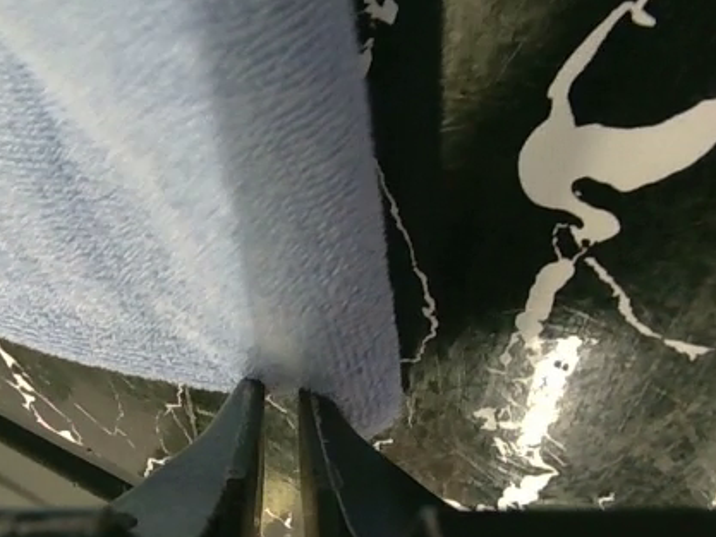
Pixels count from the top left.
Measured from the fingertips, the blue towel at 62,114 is 7.2 cm away.
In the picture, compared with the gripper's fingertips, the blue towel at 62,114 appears higher.
